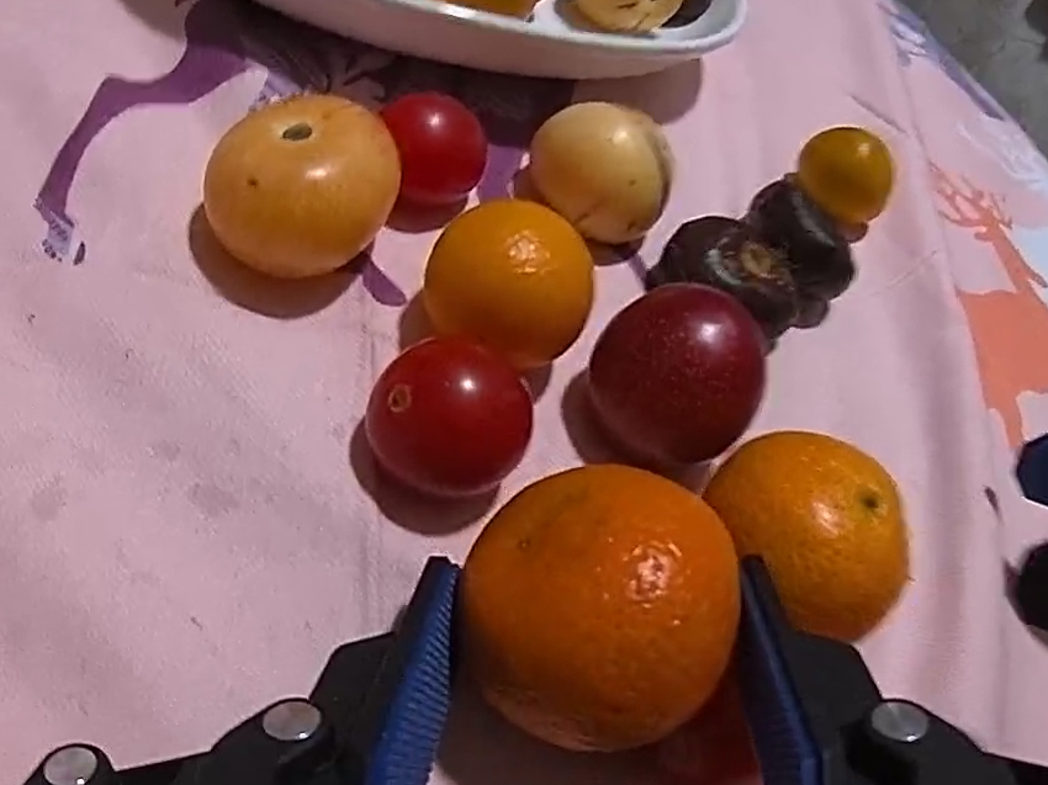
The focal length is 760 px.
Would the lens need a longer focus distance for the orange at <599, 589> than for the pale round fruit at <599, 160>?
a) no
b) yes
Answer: a
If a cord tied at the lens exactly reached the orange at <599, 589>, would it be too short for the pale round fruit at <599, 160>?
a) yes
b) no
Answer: a
